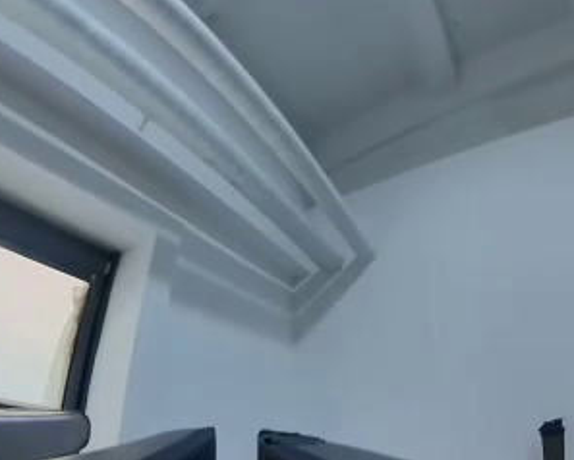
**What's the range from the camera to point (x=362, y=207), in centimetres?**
approx. 196.9 centimetres

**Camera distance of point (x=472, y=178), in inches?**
approx. 64.7 inches

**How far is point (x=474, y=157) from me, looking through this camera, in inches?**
approx. 67.1 inches

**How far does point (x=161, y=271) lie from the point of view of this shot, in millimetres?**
approx. 961 millimetres

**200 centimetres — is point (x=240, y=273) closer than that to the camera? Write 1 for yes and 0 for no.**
1

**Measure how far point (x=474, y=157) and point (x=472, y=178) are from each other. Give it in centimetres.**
approx. 16.5 centimetres

